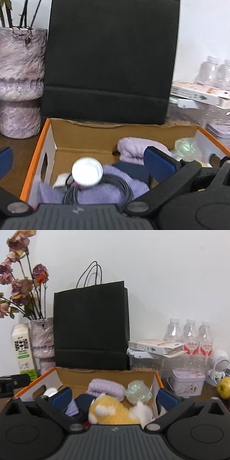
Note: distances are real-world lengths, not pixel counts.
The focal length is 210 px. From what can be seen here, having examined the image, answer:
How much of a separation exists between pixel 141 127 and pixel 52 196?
238 mm

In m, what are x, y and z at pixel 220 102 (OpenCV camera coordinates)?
(0.229, -0.021, 0.400)

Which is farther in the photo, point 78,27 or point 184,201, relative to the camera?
point 78,27

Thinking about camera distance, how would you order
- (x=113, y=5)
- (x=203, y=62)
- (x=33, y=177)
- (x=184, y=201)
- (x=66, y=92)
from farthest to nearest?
(x=203, y=62) → (x=66, y=92) → (x=113, y=5) → (x=33, y=177) → (x=184, y=201)

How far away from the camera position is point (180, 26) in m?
0.483

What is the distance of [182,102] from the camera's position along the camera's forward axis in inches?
16.78

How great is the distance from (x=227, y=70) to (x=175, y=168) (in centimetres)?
52.7

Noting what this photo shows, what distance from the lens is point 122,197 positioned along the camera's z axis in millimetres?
256

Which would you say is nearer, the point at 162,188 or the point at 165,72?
the point at 162,188

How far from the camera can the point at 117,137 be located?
419 mm

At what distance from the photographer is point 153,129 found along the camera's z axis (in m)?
0.427

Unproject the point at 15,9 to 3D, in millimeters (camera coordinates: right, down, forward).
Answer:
(-244, -267, 419)

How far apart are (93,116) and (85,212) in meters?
0.361

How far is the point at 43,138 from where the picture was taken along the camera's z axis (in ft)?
0.982

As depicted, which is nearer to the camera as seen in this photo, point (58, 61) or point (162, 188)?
point (162, 188)

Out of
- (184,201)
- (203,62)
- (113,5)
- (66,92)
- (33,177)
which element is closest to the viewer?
(184,201)

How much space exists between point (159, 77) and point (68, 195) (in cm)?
27.7

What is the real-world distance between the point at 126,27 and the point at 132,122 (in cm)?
19.1

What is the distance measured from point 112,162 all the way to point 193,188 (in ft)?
1.046

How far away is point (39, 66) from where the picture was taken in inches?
15.25

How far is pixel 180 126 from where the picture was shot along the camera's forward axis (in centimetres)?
43.6

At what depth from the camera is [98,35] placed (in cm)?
36.7

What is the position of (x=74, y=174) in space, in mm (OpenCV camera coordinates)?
(-52, 81, 265)
